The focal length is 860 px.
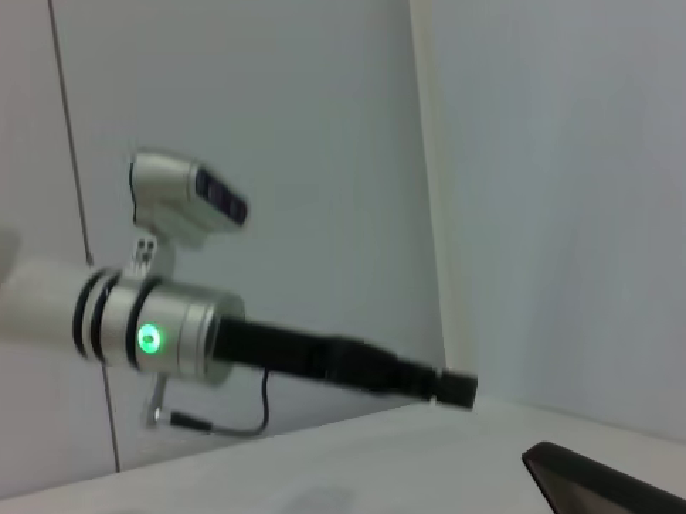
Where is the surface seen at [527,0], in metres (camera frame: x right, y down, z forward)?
(0.169, -0.235, 0.802)

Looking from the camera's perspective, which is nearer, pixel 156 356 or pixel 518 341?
pixel 156 356

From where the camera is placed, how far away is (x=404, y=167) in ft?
3.159

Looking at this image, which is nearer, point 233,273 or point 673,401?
point 673,401

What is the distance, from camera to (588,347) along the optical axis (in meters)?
0.805

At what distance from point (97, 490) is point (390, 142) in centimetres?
47.2

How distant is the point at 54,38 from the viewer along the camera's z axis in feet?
2.537

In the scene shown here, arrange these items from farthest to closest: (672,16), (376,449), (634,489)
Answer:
(376,449) → (672,16) → (634,489)

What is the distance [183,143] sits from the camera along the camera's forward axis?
836 millimetres

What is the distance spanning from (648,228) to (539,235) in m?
0.139

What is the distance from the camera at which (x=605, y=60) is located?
729 mm

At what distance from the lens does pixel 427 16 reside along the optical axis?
3.093 ft

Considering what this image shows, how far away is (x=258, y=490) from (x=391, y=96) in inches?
17.90

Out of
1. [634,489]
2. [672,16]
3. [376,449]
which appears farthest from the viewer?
[376,449]

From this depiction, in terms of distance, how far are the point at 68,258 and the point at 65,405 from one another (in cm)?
13.8

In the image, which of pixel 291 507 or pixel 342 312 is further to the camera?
pixel 342 312

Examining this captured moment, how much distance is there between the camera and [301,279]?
907 millimetres

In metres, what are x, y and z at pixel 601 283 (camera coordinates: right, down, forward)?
(0.231, 0.024, 0.775)

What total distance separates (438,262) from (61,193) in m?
0.426

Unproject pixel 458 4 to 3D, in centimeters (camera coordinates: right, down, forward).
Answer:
(11.8, -25.8, 89.3)

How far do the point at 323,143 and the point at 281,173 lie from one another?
5.9 cm

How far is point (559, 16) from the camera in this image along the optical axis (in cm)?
76.9

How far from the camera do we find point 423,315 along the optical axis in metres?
0.985
